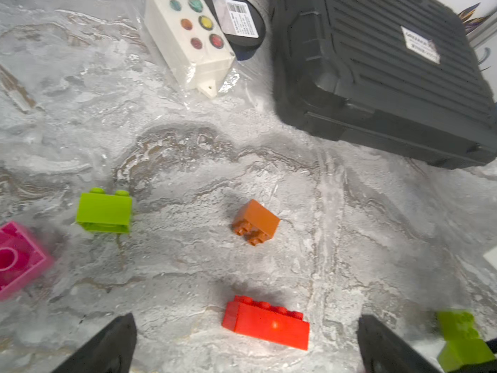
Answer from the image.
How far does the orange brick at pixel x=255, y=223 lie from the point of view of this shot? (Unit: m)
The camera is 0.20 meters from the orange brick at pixel x=255, y=223.
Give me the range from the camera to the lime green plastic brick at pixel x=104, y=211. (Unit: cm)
About 16 centimeters.
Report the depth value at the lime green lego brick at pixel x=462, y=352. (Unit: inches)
Estimated at 9 inches.
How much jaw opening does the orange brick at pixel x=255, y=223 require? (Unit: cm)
About 4 centimeters, judging by the image.
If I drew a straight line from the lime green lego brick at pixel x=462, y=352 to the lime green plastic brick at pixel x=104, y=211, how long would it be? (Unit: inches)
approx 13 inches
